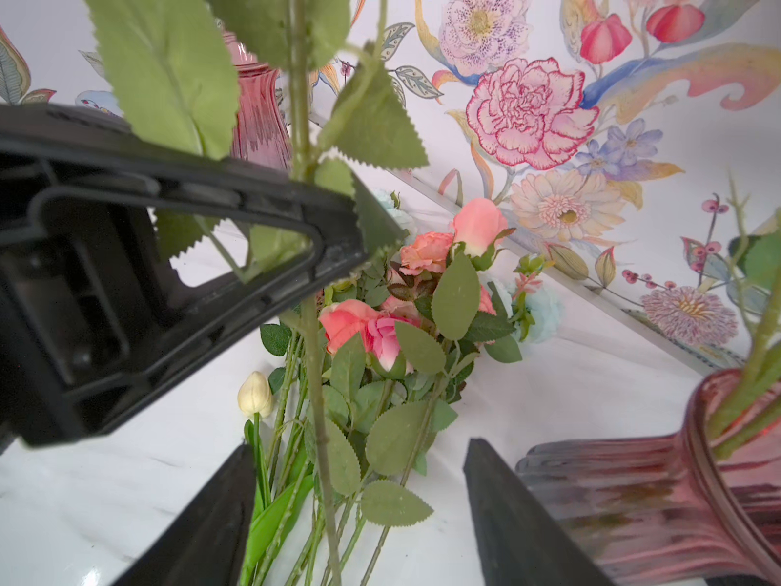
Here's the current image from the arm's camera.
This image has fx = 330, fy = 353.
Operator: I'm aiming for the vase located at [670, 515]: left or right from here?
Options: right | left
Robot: right
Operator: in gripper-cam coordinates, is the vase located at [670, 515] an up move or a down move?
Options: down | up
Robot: down
